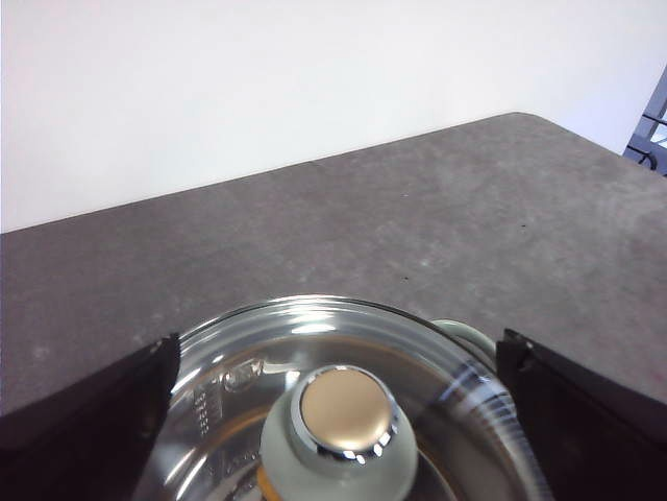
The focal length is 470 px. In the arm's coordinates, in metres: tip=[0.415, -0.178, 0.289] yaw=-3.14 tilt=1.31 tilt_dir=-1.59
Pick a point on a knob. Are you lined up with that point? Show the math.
Knob: pixel (349, 419)
Spot straight below the gripper: below the picture
Error right in the picture ~ 0.009 m
Error up in the picture ~ 0.028 m
Picture right, in the arm's axes = (cos(yaw), sin(yaw)) = (cos(-3.14), sin(-3.14)) = (-1.000, -0.002)
Picture up, in the arm's axes = (-sin(yaw), cos(yaw)) = (0.002, -1.000)
Move = error right * picture right + error up * picture up = 0.009 * (-1.000, -0.002) + 0.028 * (0.002, -1.000) = (-0.009, -0.028) m
Target = tip + move = (0.415, -0.178) + (-0.009, -0.028) = (0.406, -0.206) m
Length of the move = sqrt((-0.009)**2 + (-0.028)**2) = 0.029 m
Lined up (within 0.02 m)? 0.029 >= 0.02, so no
